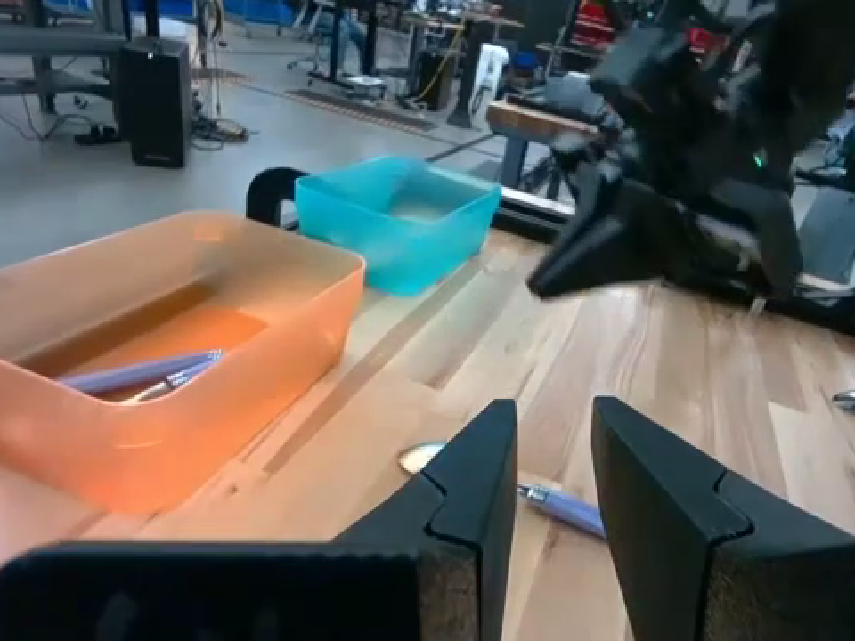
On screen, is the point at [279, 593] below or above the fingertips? below
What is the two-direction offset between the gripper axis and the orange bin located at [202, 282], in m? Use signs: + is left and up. (0.219, -0.049)
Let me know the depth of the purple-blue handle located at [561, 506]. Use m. 0.294
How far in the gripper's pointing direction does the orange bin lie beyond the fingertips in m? 0.279
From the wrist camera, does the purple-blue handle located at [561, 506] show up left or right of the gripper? right
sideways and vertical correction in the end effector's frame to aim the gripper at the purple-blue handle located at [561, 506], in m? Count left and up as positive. (-0.017, -0.131)
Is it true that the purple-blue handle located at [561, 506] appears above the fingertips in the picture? no
